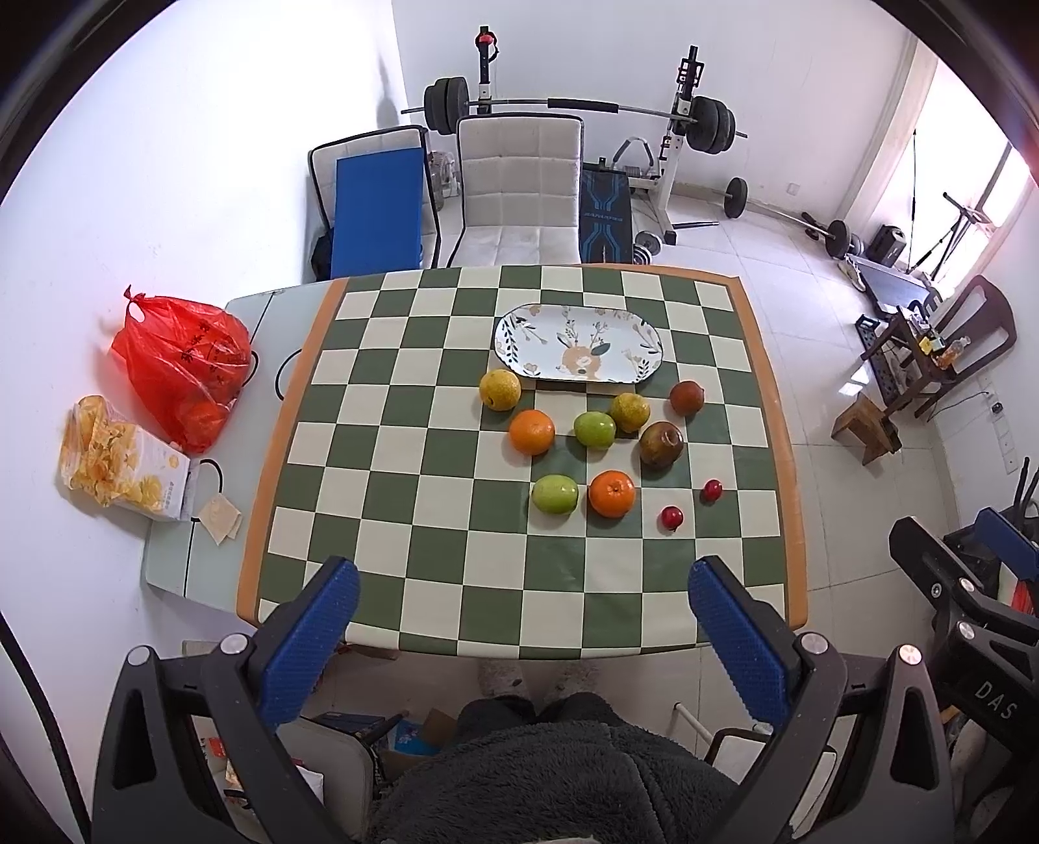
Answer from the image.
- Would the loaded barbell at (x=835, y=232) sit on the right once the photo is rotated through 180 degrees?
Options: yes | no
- no
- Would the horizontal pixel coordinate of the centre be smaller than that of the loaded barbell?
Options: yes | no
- yes
